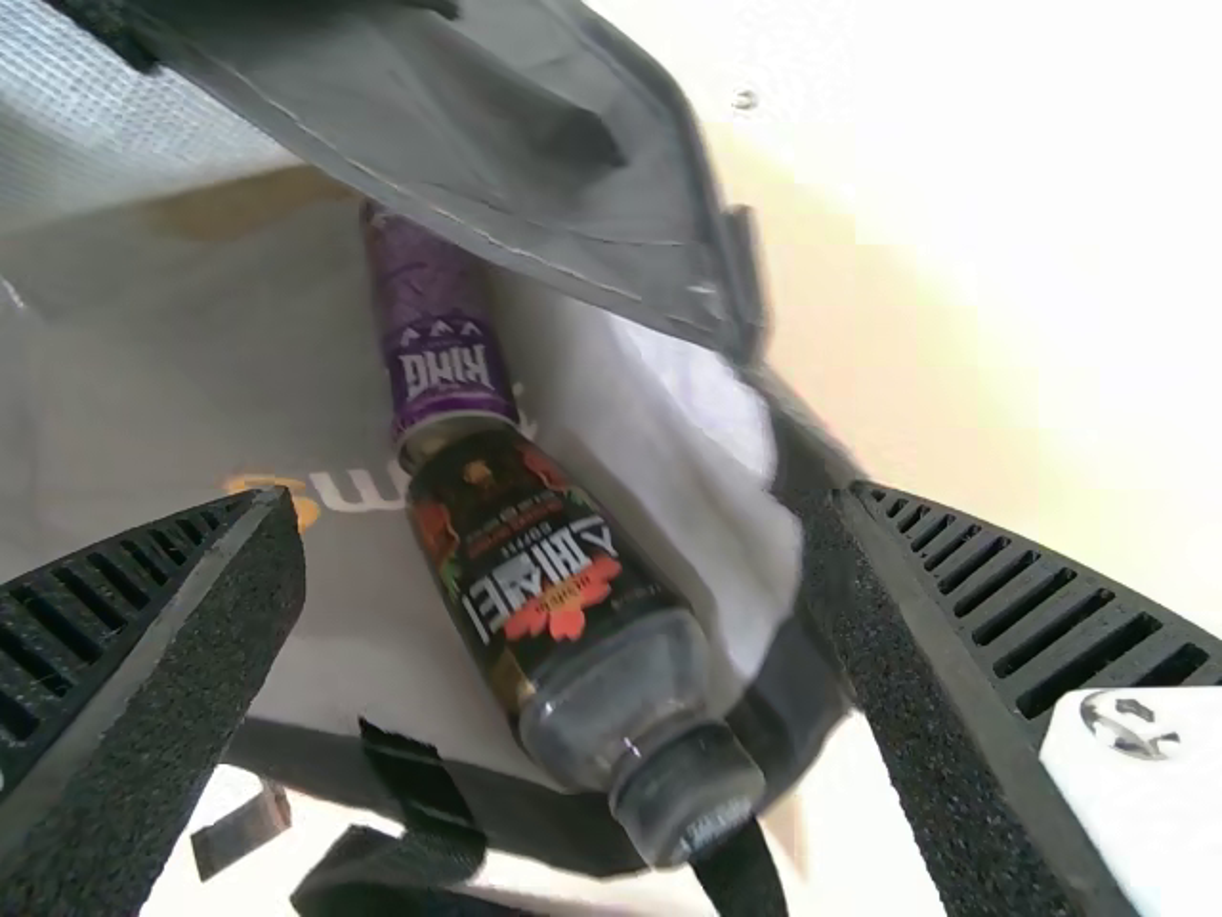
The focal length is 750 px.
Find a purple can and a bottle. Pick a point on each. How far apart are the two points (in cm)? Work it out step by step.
Purple can: at (451, 392), depth ~ 31.4 cm
Bottle: at (592, 654), depth ~ 23.3 cm
Offset across the image ~ 10.7 cm
Depth offset = 31.4 - 23.3 = 8.1 cm
Distance = sqrt(offset across the image**2 + depth offset**2) = sqrt(10.7**2 + 8.1**2) = 13.4 cm
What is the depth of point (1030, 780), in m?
0.061
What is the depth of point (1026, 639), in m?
0.076
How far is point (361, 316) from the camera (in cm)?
39.3
